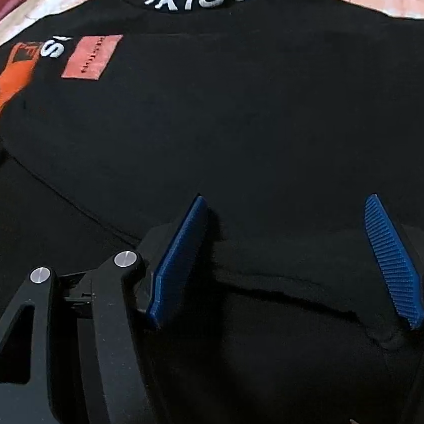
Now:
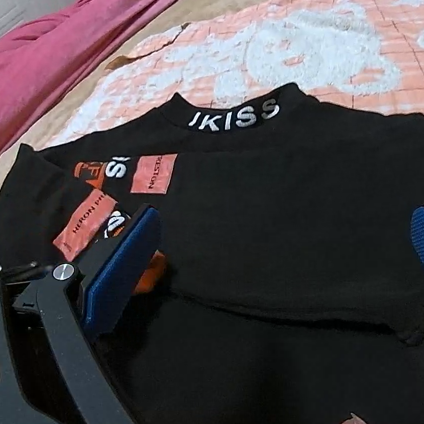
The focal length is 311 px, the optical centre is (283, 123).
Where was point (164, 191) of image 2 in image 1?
[96, 76]
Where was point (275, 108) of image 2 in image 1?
out of view
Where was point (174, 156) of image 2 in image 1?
[118, 38]
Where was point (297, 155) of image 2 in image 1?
[265, 42]
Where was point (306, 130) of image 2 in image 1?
[283, 16]
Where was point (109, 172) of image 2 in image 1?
[44, 51]
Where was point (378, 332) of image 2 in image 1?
[338, 319]
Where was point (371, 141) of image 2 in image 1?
[368, 40]
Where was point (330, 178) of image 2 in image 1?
[304, 75]
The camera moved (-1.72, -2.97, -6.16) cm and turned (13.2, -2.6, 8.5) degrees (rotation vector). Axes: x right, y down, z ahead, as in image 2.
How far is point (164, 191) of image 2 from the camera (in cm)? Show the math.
Match in image 1: (96, 76)
Lens distortion: too large to triangulate
Depth ≈ 25.3 cm
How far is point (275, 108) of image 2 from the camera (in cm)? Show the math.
Match in image 1: out of view, so can't triangulate
Depth ≈ 29.9 cm
